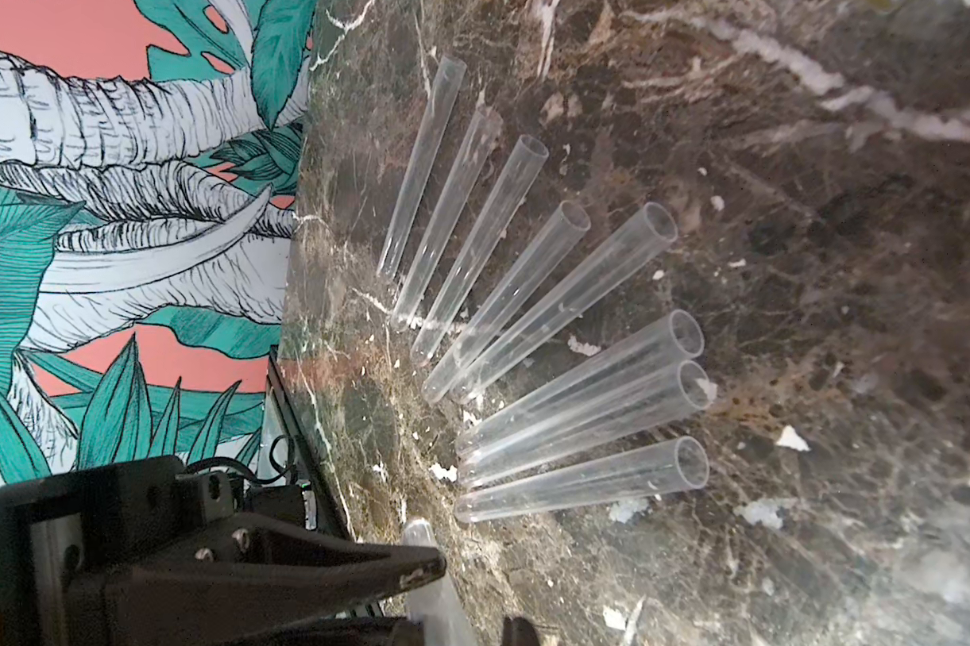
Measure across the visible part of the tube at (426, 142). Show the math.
Real span ≈ 15.2 cm
Opposite edges: (381, 273), (455, 59)
Span in pixels = sqrt((455 - 381)^2 + (273 - 59)^2) = 226 px
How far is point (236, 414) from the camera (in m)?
0.794
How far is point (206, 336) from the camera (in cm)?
73.4
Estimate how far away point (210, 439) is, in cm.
78.9
